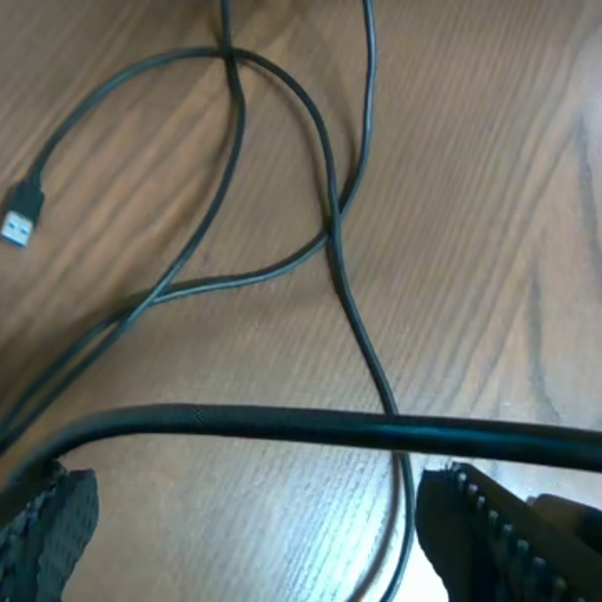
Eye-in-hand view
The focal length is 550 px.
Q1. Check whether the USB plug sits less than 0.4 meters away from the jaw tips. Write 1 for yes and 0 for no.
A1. 1

